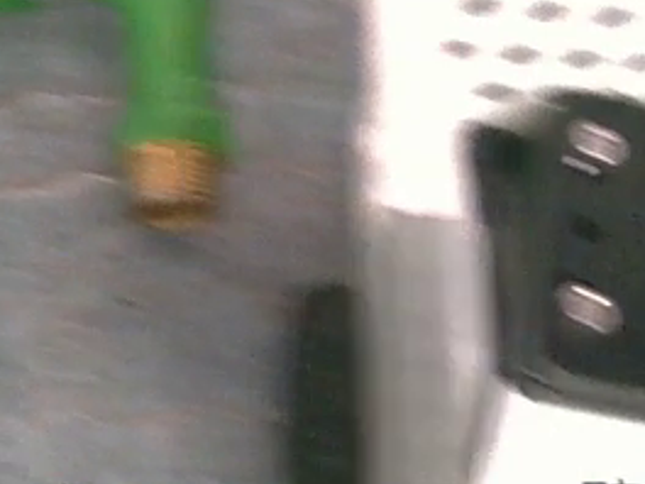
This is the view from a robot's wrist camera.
Operator: Going by depth from the camera, is point (x=387, y=55) the nearer one relative to point (x=629, y=18)?
Options: Yes | No
Robot: Yes
Operator: What's the distance between point (x=602, y=157) and point (x=96, y=162)?
Options: 118 millimetres | 443 millimetres | 61 millimetres | 229 millimetres
Robot: 118 millimetres
Operator: please estimate depth for point (x=96, y=162)
Options: 606 millimetres | 228 millimetres | 139 millimetres | 371 millimetres
Robot: 228 millimetres
Operator: Tell me the distance from the camera to point (x=602, y=157).
Options: 218 millimetres | 122 millimetres | 389 millimetres
Robot: 218 millimetres
Operator: distance from camera to point (x=614, y=387)?
Options: 198 millimetres | 140 millimetres
Robot: 198 millimetres
